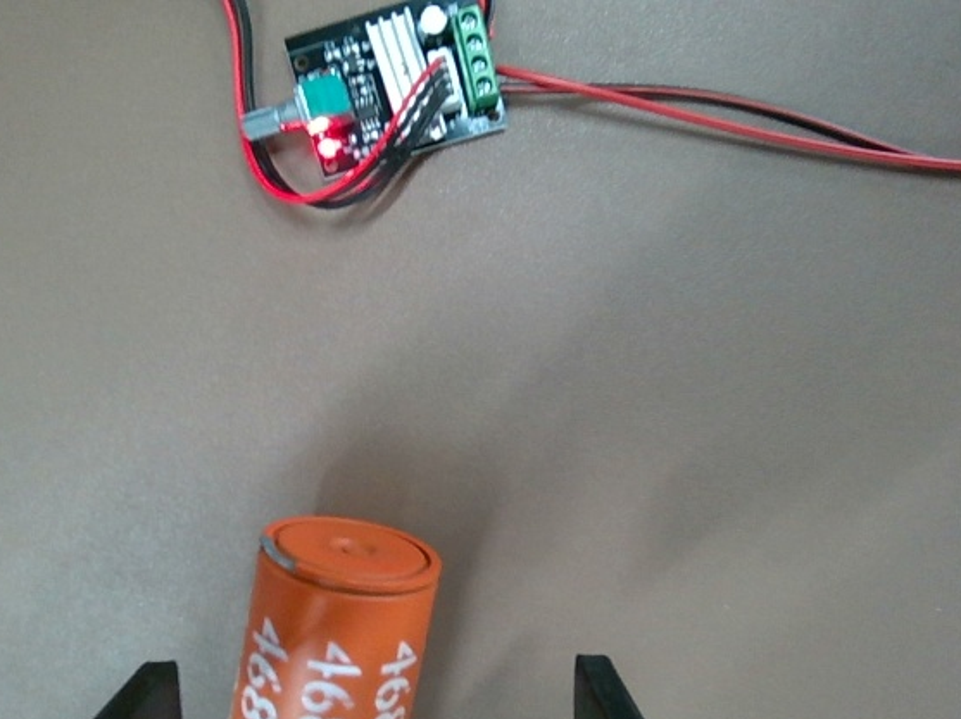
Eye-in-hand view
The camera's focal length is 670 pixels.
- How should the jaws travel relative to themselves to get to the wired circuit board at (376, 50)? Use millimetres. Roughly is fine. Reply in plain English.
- Estimate: 1 millimetre left, 153 millimetres up and 12 millimetres forward.
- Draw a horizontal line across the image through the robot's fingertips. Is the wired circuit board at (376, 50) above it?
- Yes.
